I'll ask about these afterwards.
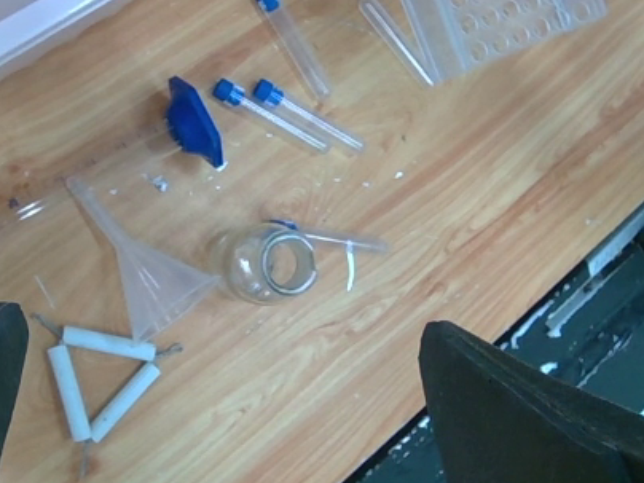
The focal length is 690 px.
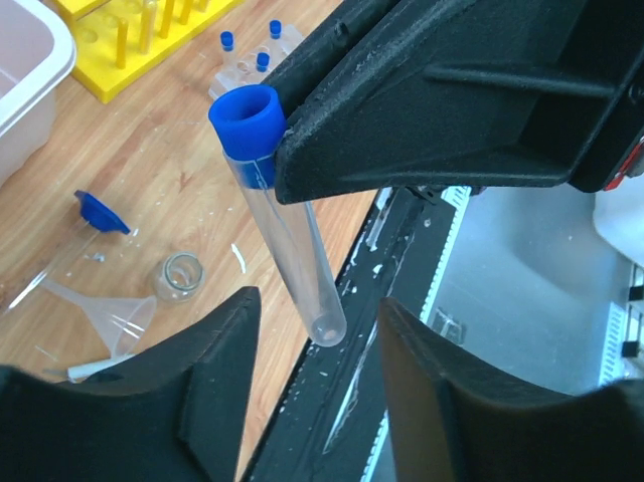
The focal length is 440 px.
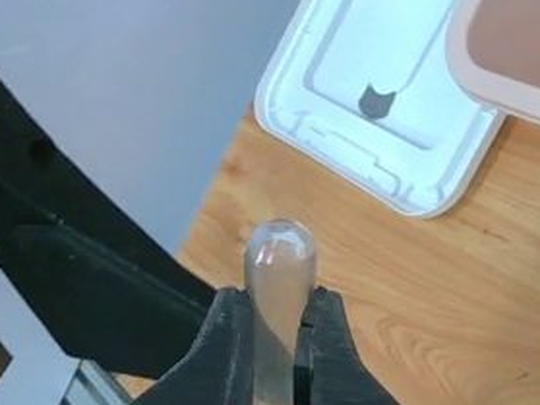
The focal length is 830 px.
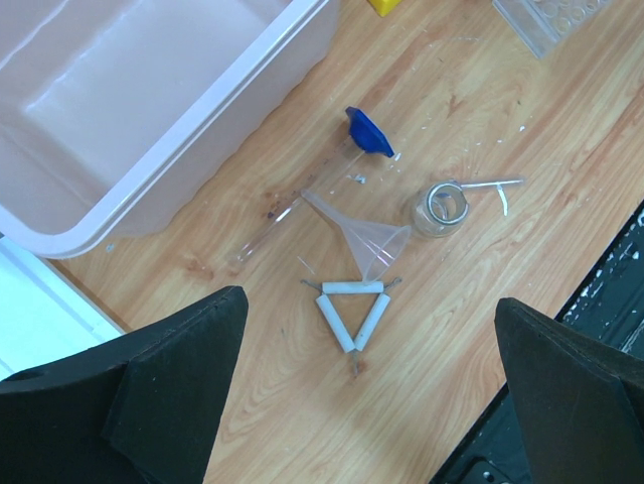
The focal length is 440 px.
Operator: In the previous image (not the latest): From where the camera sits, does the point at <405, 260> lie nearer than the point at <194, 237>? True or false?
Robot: True.
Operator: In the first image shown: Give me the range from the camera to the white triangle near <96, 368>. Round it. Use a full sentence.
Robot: Along the camera's viewing axis, the white triangle near <96, 368> is 15 inches out.
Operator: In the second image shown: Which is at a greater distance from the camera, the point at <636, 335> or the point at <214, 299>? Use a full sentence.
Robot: Seen from the camera, of the point at <636, 335> and the point at <214, 299> the further one is the point at <636, 335>.
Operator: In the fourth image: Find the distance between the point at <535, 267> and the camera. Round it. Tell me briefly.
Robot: The point at <535, 267> is at a depth of 15 inches.
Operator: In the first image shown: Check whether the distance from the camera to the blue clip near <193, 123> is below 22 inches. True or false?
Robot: True.
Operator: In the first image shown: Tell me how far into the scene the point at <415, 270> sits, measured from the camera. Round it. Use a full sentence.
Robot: Relative to the camera, the point at <415, 270> sits at a depth of 19 inches.
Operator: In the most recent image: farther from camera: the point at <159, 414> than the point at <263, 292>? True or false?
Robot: False.
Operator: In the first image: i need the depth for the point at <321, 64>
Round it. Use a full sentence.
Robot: From where the picture was taken, the point at <321, 64> is about 18 inches away.
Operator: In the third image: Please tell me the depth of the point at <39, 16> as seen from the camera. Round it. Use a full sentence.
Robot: Relative to the camera, the point at <39, 16> sits at a depth of 24 inches.
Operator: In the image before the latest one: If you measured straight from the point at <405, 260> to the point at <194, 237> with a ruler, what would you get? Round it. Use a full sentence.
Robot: The distance of the point at <405, 260> from the point at <194, 237> is about 9 inches.
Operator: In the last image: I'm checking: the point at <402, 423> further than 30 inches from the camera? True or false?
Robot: False.
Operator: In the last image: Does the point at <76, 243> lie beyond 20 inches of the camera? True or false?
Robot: False.
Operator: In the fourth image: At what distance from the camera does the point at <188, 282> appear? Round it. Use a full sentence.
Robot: The range from the camera to the point at <188, 282> is 16 inches.
